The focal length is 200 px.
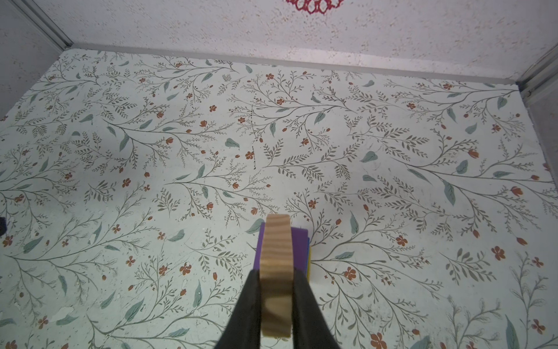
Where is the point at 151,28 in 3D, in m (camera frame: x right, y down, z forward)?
(-0.327, -0.346, 0.505)

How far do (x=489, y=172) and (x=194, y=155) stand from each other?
0.51 meters

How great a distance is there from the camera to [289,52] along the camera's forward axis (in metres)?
0.48

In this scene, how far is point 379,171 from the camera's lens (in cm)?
33.6

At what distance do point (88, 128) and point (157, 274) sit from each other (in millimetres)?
356

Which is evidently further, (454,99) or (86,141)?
(86,141)

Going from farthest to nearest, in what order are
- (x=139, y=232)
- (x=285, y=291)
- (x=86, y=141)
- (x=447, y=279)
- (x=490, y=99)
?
(x=86, y=141) > (x=490, y=99) > (x=139, y=232) > (x=447, y=279) > (x=285, y=291)

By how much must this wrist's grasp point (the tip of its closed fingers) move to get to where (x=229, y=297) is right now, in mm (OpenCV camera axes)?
(-67, 120, 183)

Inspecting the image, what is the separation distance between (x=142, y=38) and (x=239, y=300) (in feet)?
2.30

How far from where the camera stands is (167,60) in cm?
50.0

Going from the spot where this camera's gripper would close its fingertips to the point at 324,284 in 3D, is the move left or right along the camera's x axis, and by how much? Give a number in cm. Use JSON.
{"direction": "right", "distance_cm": 6.8}

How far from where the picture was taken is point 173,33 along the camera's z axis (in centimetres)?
50.3

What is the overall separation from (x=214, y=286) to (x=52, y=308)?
0.806 feet

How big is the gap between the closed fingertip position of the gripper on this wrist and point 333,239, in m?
0.23

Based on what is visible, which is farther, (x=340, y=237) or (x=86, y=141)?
(x=86, y=141)

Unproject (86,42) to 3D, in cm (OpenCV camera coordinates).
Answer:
(-57.6, -36.1, 58.7)

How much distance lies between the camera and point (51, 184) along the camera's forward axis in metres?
0.38

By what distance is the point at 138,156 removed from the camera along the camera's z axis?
1.268 ft

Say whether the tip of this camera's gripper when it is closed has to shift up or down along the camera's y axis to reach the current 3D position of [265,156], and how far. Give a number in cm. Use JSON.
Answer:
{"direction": "up", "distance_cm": 7.4}

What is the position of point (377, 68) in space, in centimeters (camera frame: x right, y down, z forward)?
(23.2, -21.8, 44.8)

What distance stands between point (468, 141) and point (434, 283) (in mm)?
243

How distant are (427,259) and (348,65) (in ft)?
1.31

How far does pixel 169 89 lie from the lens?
45.6cm

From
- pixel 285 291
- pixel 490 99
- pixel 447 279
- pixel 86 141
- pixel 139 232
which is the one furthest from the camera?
pixel 86 141

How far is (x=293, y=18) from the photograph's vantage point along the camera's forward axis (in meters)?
0.42

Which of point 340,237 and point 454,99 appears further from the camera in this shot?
point 454,99

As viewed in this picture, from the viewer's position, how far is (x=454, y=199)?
1.010ft
